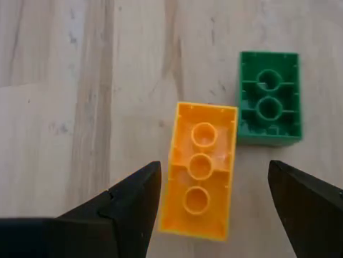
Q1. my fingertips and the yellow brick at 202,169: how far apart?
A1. roughly 8mm

